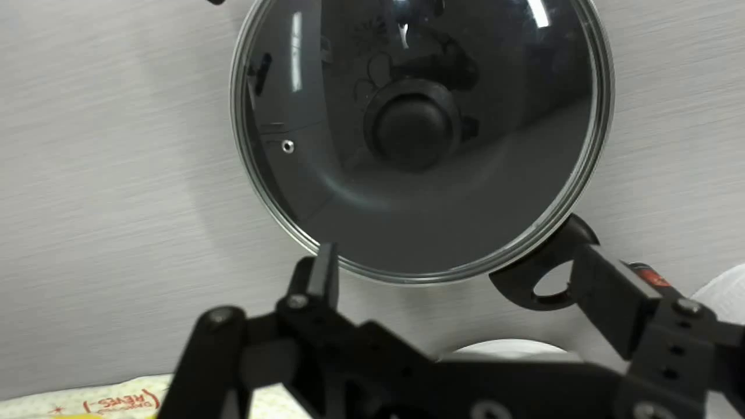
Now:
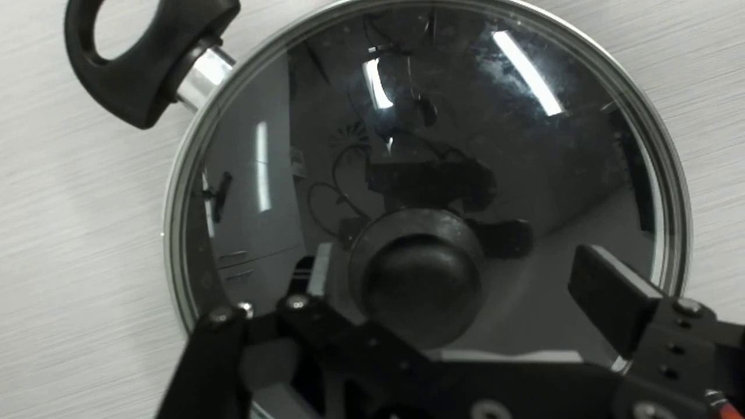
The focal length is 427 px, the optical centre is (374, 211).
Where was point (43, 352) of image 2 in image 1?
[119, 186]
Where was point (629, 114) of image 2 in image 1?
[585, 24]
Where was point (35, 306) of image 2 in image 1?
[112, 149]
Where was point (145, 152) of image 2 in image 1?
[203, 26]
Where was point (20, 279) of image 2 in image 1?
[100, 125]
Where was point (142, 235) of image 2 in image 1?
[199, 98]
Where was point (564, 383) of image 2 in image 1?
on the gripper
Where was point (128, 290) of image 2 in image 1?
[186, 143]
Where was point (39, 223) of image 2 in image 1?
[116, 80]
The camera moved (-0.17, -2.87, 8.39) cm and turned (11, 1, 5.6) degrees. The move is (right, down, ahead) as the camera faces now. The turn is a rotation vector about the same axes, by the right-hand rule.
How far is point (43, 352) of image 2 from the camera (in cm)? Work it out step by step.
In image 1: (119, 186)
Lens distortion: small
Corrected for the turn = (119, 186) rotated by (-11, -1, -5.6) degrees = (108, 295)
Disparity in x = 108 - 43 = 65 px
Pixels from centre = 108 - 374 = -266 px
Depth = (focal length · move right - pixels from centre · move ahead) / disparity = (427 · (-0.17) - (-266) · 8.39) / 65 = (-72.59 - (-2231.74)) / 65 = 2159.15 / 65 = 33.2 cm
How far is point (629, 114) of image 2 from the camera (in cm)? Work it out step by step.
In image 1: (585, 24)
Lens distortion: small
Corrected for the turn = (585, 24) rotated by (-11, -1, -5.6) degrees = (549, 99)
Disparity in x = 549 - 629 = -80 px
Pixels from centre = 549 - 374 = 175 px
Depth = (focal length · move right - pixels from centre · move ahead) / disparity = (427 · (-0.17) - 175 · 8.39) / (-80) = (-72.59 - 1468.25) / (-80) = -1540.84 / (-80) = 19.3 cm
